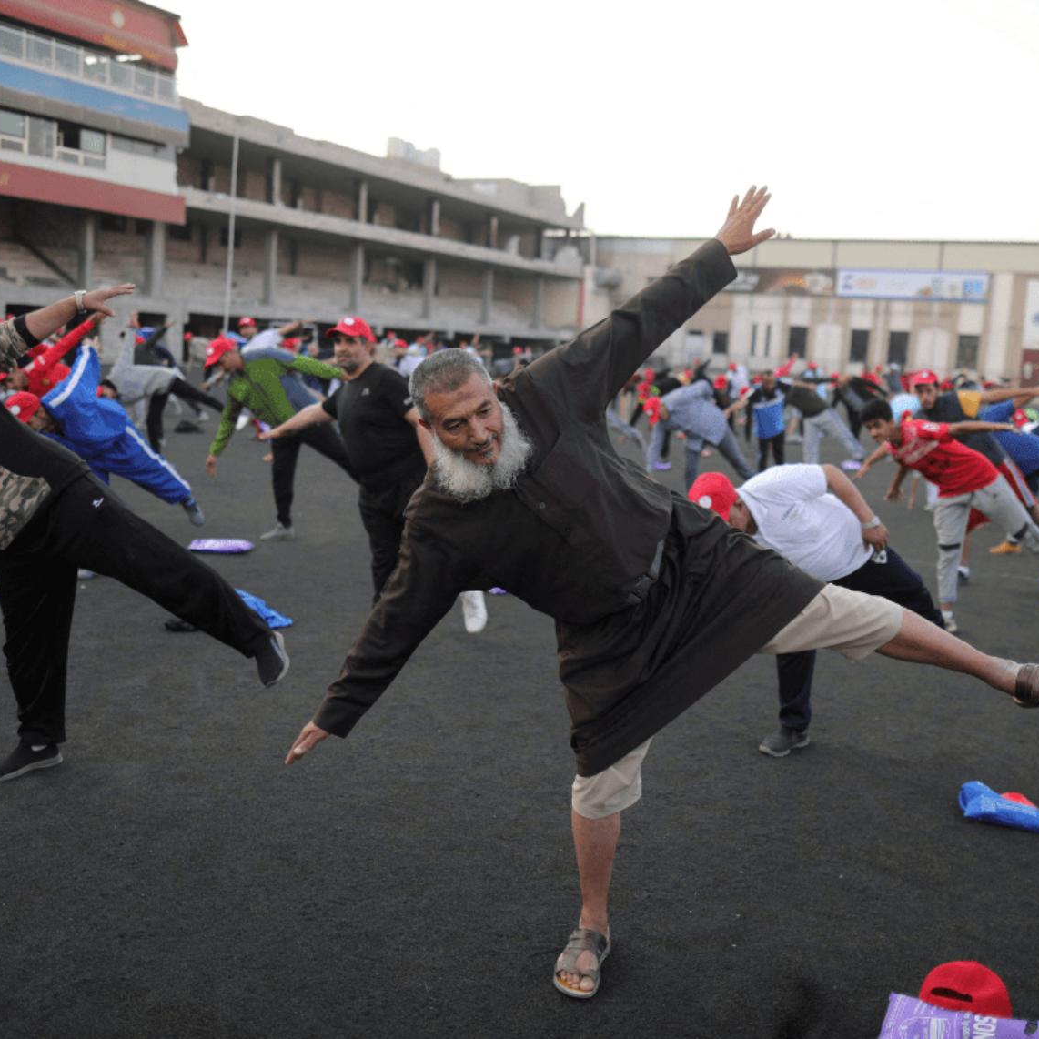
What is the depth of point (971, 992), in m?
2.926
